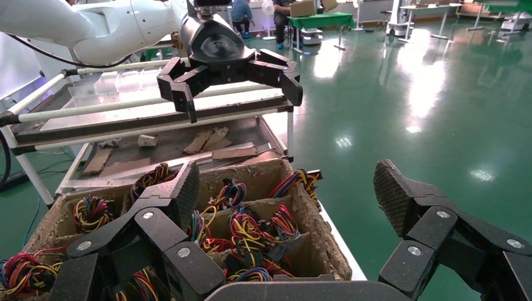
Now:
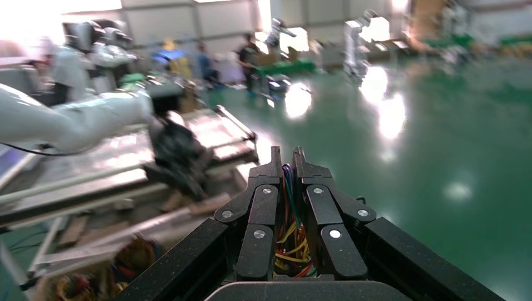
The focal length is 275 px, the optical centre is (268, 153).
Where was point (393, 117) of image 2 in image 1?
[429, 86]
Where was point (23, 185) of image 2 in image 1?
[48, 108]
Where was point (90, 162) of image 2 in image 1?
[114, 93]
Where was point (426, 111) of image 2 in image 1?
[470, 83]
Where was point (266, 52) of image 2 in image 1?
[302, 1]
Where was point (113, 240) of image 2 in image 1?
[135, 175]
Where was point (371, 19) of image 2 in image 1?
out of view
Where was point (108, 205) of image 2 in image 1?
[132, 139]
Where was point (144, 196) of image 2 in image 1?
[167, 135]
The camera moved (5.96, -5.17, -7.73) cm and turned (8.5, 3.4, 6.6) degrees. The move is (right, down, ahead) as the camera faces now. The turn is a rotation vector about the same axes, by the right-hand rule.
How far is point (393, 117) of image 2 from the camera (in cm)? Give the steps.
Same point in image 1: (429, 86)
Lens distortion: small
Corrected for the turn = (429, 86) rotated by (-8.5, -3.4, -6.6) degrees = (398, 113)
Disparity in x = 398 - 393 = 5 px, too small to triangulate
Depth ≈ 361.1 cm
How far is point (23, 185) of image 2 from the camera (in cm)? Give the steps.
Same point in image 1: (48, 108)
Lens distortion: small
Corrected for the turn = (48, 108) rotated by (-8.5, -3.4, -6.6) degrees = (20, 175)
Disparity in y = 175 - 185 = -10 px
Pixels from centre = 175 - 153 = 22 px
Depth = (focal length * move down - pixels from centre * move ahead) / disparity = (275 * (-5.17) - 22 * (-7.73)) / (-10) = (-1421.75 - (-170.06)) / (-10) = -1251.69 / (-10) = 125.2 cm
